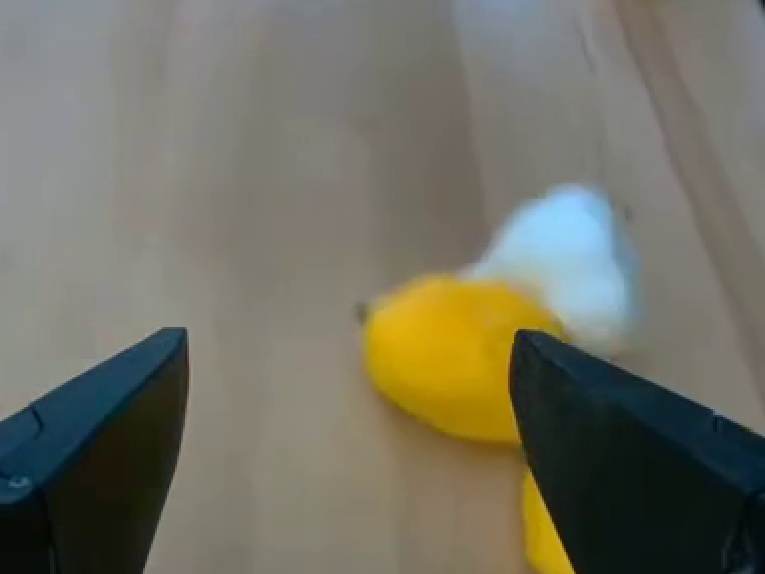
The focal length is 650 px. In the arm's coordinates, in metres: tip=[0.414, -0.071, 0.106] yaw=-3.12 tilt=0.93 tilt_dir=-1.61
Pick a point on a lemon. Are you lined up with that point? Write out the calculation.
Lemon: at (450, 356)
Spot straight below the gripper: (300, 507)
Gap right in the image ≈ 0.043 m
Gap up in the image ≈ 0.036 m
Image right, in the arm's axes = (cos(yaw), sin(yaw)) = (cos(-3.12), sin(-3.12)) = (-1.000, -0.022)
Image up, in the arm's axes = (-sin(yaw), cos(yaw)) = (0.022, -1.000)
Move = gap right · image right + gap up · image up = 0.043 · (-1.000, -0.022) + 0.036 · (0.022, -1.000) = (-0.042, -0.037) m
New position = tip + move = (0.414, -0.071) + (-0.042, -0.037) = (0.372, -0.108) m
Length of the move = √((-0.042)² + (-0.037)²) = 0.056 m
Lined up (within 0.02 m)? 0.056 ≥ 0.02, so no
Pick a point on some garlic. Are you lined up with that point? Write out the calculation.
Garlic: at (561, 259)
Spot straight below the gripper: (300, 507)
Gap right in the image ≈ 0.081 m
Gap up in the image ≈ 0.066 m
Image right, in the arm's axes = (cos(yaw), sin(yaw)) = (cos(-3.12), sin(-3.12)) = (-1.000, -0.022)
Image up, in the arm's axes = (-sin(yaw), cos(yaw)) = (0.022, -1.000)
Move = gap right · image right + gap up · image up = 0.081 · (-1.000, -0.022) + 0.066 · (0.022, -1.000) = (-0.080, -0.068) m
New position = tip + move = (0.414, -0.071) + (-0.080, -0.068) = (0.334, -0.139) m
Length of the move = √((-0.080)² + (-0.068)²) = 0.105 m
Lined up (within 0.02 m)? 0.105 ≥ 0.02, so no
